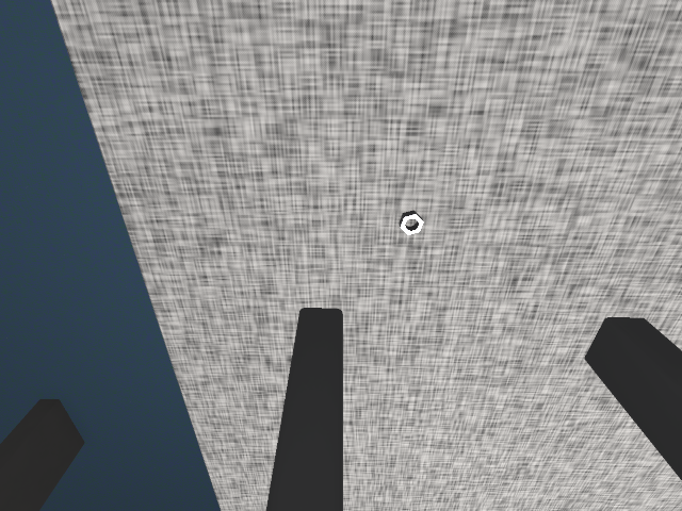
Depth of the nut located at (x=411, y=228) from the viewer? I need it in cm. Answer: 22 cm
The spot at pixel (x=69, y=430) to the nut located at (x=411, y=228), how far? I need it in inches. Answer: 77 in
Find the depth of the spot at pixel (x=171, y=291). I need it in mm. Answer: 253 mm
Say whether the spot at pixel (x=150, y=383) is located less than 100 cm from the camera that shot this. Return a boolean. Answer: false
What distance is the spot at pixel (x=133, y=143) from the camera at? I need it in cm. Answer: 20 cm
